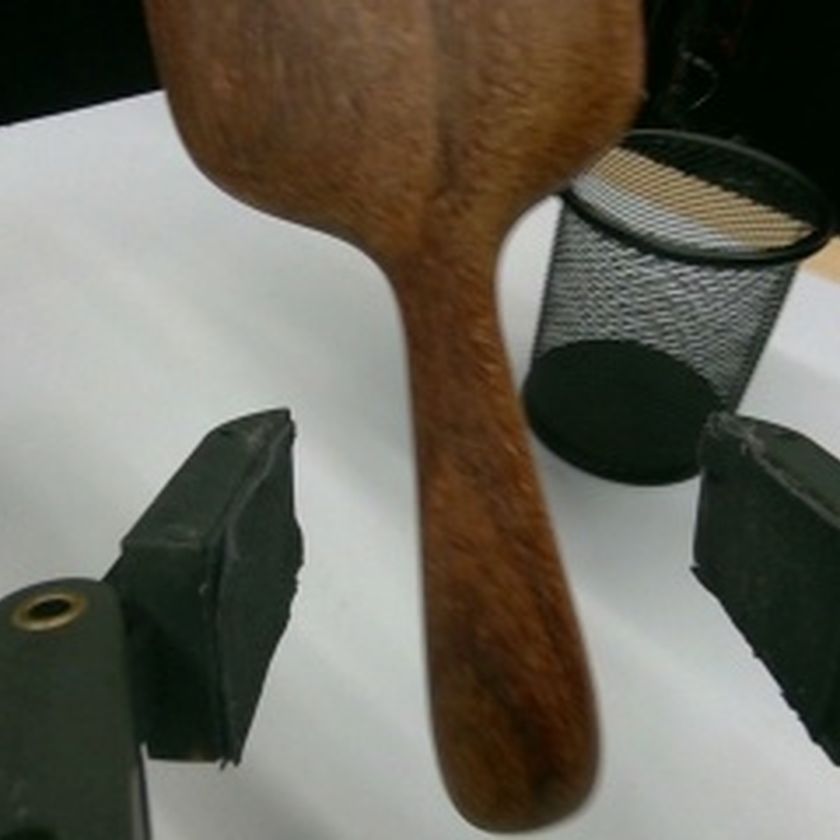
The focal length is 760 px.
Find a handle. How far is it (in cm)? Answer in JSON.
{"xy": [509, 666], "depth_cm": 12.8}
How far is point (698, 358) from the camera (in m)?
0.243
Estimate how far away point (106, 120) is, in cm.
47.9
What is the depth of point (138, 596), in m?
0.069
